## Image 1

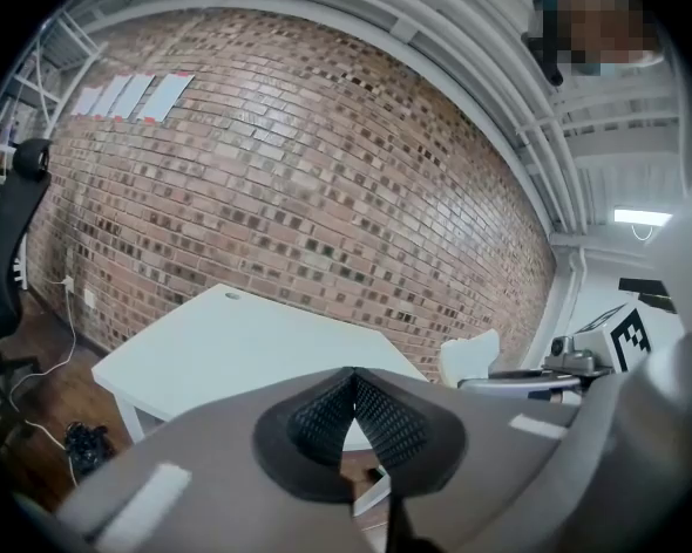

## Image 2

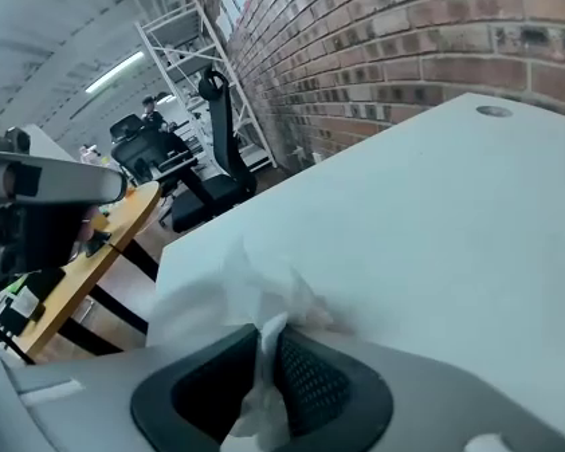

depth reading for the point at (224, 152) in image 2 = 108.5 centimeters
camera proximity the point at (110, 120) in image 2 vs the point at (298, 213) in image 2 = The point at (298, 213) in image 2
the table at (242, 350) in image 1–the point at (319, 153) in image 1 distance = 79.7 centimeters
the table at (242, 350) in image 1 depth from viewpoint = 35.4 centimeters
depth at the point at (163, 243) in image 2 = 193.3 centimeters
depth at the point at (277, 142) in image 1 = 62.8 centimeters
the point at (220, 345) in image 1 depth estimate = 33.2 centimeters
